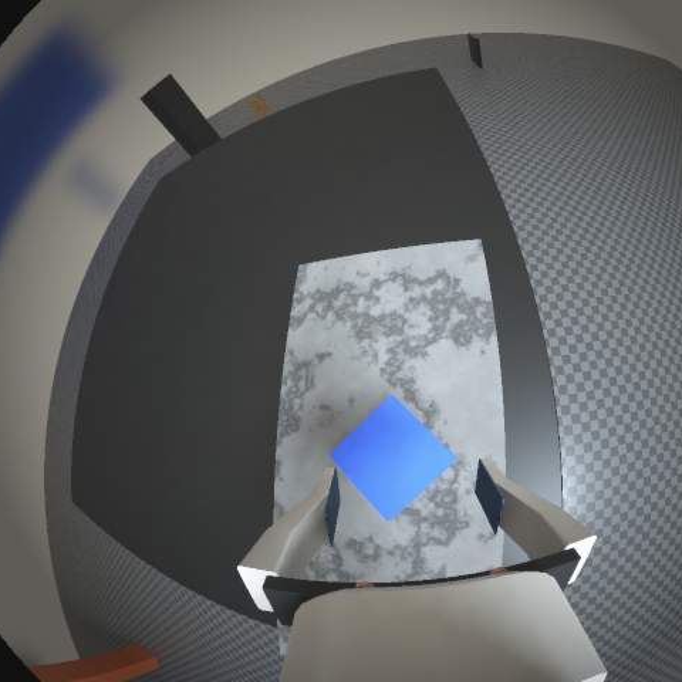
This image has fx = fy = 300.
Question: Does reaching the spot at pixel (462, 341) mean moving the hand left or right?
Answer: Right

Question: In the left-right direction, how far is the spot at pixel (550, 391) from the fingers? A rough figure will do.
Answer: Right: 0.15 m

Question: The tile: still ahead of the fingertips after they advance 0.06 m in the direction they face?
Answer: Yes

